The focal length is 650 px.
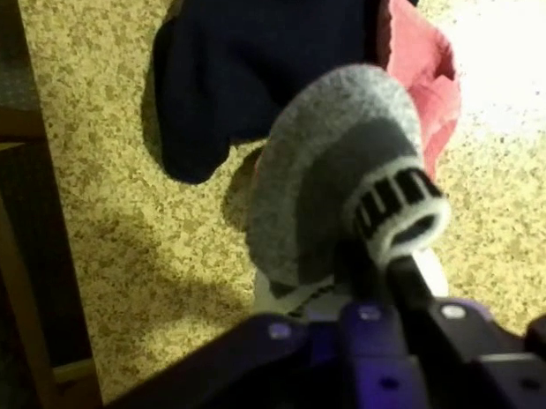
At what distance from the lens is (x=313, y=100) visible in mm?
160

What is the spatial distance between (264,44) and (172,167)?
0.408 ft

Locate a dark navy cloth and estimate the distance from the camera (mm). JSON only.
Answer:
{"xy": [293, 27], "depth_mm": 398}

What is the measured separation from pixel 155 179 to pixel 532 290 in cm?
29.7

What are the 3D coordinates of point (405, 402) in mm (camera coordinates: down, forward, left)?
(29, 93, -19)

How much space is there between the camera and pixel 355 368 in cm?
10.1

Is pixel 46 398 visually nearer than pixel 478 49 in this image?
No

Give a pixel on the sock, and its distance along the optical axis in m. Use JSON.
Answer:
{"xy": [302, 159], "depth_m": 0.161}

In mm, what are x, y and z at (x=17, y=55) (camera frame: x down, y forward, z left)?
(-320, 1383, 548)

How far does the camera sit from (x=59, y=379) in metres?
1.188

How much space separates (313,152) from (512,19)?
37.8cm

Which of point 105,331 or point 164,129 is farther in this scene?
point 105,331

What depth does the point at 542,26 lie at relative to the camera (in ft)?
1.568

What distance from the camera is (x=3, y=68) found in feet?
4.545

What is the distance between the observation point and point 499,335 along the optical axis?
0.398ft

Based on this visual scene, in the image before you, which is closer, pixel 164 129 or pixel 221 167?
pixel 164 129

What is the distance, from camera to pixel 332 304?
0.163 metres

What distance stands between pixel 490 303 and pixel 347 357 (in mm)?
417

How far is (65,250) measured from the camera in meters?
1.351
